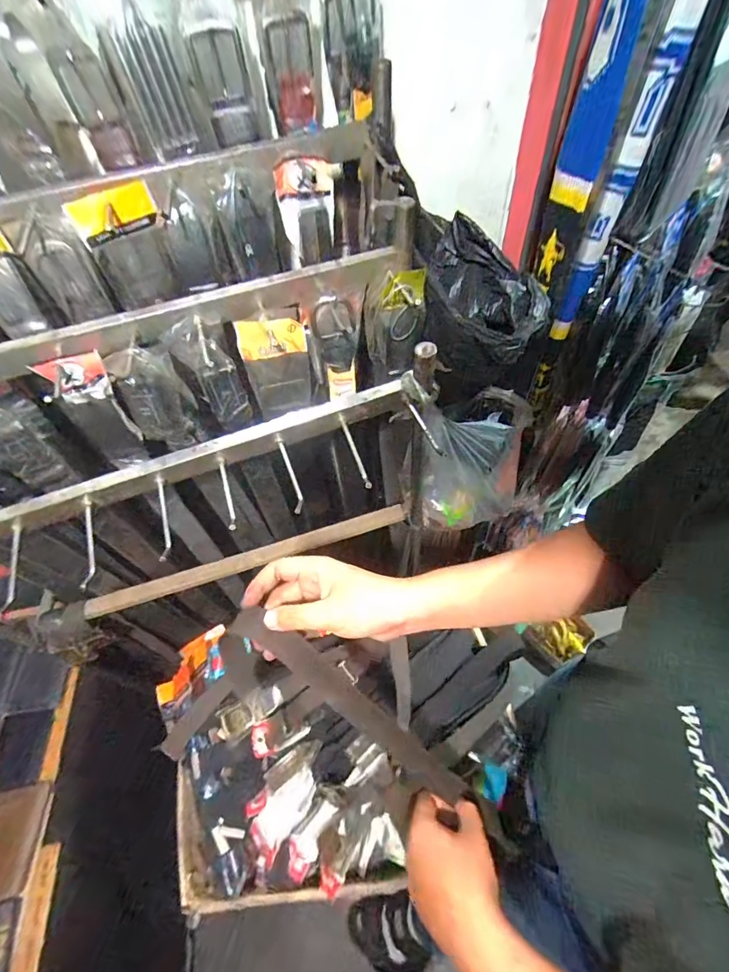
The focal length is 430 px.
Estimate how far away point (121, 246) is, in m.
0.47
